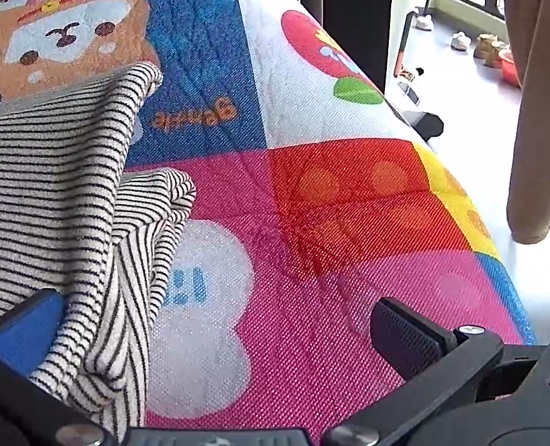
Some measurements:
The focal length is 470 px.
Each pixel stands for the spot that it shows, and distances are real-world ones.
distance from the point at 74,72 to the point at 142,119: 7.4 cm
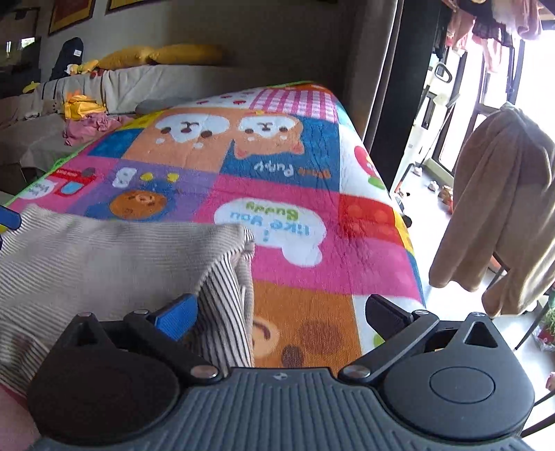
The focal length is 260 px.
distance from the point at 184,110 to the point at 153,331: 53.0 cm
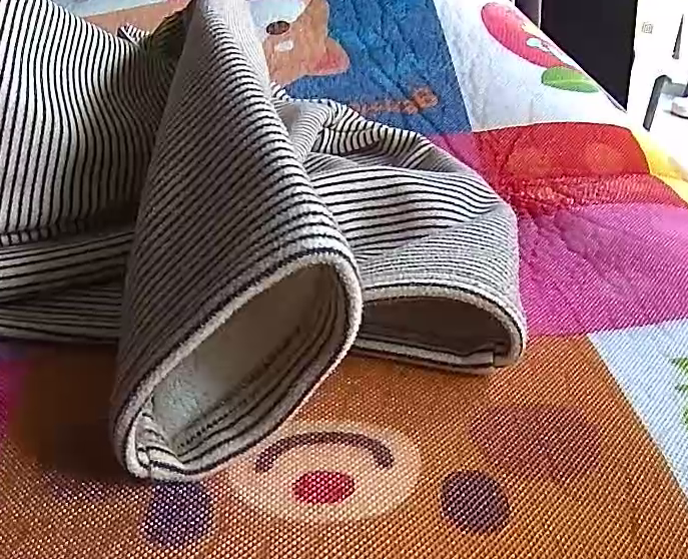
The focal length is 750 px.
distance from the point at 468,522 to the point at 614,447: 5.5 cm
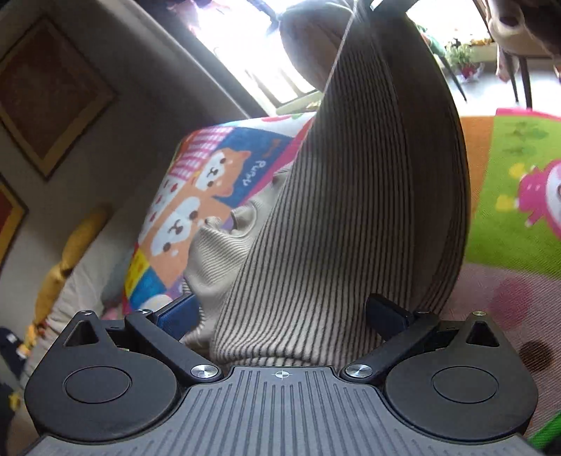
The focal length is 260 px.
distance from the point at 149,180 to the point at 136,283: 93.5 cm
